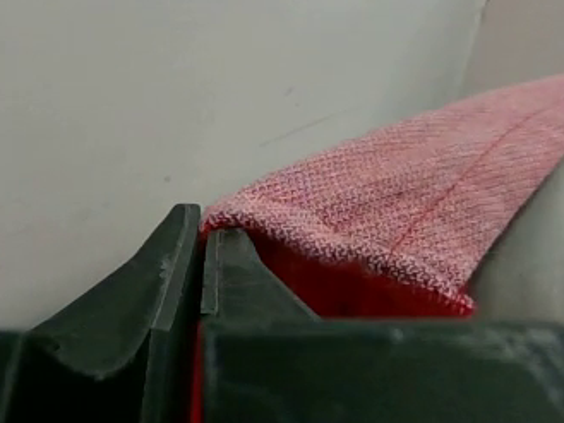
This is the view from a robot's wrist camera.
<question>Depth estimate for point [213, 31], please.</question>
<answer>67.2 cm</answer>
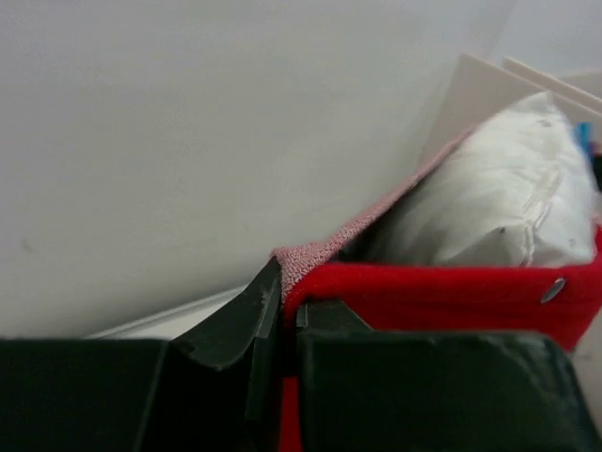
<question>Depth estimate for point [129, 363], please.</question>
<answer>3.4 cm</answer>
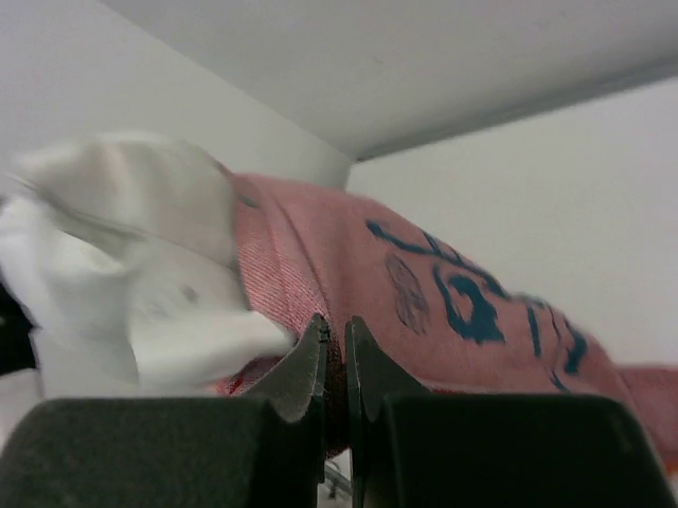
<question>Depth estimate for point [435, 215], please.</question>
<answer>80.2 cm</answer>
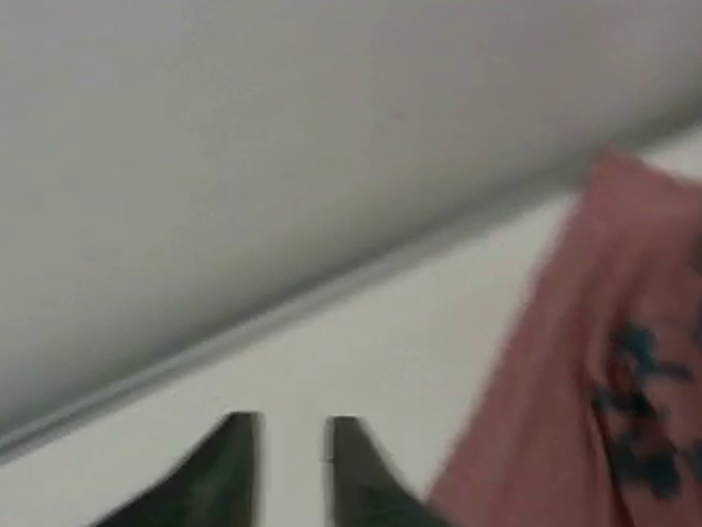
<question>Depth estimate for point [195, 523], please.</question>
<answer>9.0 cm</answer>
